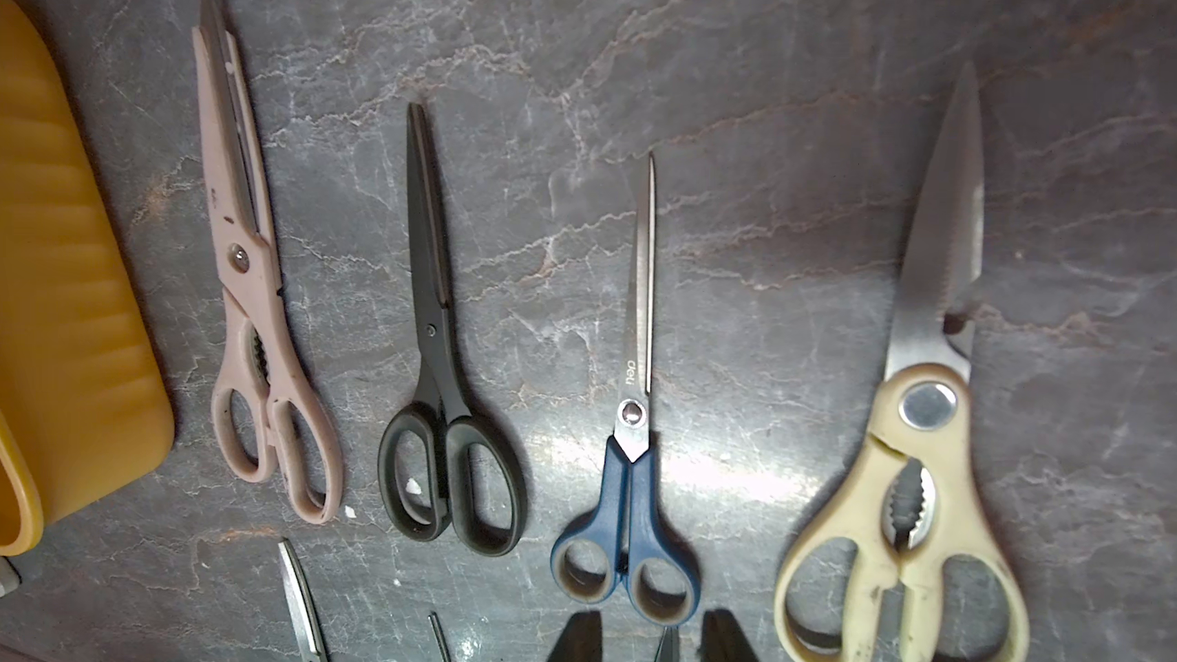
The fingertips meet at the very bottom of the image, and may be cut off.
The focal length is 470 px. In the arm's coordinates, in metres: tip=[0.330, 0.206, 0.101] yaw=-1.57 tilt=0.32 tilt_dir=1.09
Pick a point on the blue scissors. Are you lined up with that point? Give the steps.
Blue scissors: pixel (622, 531)
Going straight down, the gripper lands at: (714, 444)
Offset right in the image ~ -0.036 m
Offset up in the image ~ -0.041 m
Image right, in the arm's axes = (cos(yaw), sin(yaw)) = (cos(-1.57), sin(-1.57)) = (0.001, -1.000)
Image up, in the arm's axes = (-sin(yaw), cos(yaw)) = (1.000, 0.001)
Move = offset right * image right + offset up * image up = -0.036 * (0.001, -1.000) + (-0.041) * (1.000, 0.001) = (-0.041, 0.036) m
Target = tip + move = (0.330, 0.206) + (-0.041, 0.036) = (0.289, 0.242) m
Length of the move = sqrt((-0.041)**2 + 0.036**2) = 0.055 m
Lined up (within 0.02 m)? 0.055 >= 0.02, so no
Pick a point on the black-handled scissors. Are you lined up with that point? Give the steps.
Black-handled scissors: pixel (439, 420)
Going straight down, the gripper lands at: (714, 444)
Offset right in the image ~ -0.118 m
Offset up in the image ~ -0.002 m
Image right, in the arm's axes = (cos(yaw), sin(yaw)) = (cos(-1.57), sin(-1.57)) = (0.001, -1.000)
Image up, in the arm's axes = (-sin(yaw), cos(yaw)) = (1.000, 0.001)
Move = offset right * image right + offset up * image up = -0.118 * (0.001, -1.000) + (-0.002) * (1.000, 0.001) = (-0.002, 0.118) m
Target = tip + move = (0.330, 0.206) + (-0.002, 0.118) = (0.328, 0.324) m
Length of the move = sqrt((-0.002)**2 + 0.118**2) = 0.118 m
Lined up (within 0.02 m)? 0.118 >= 0.02, so no
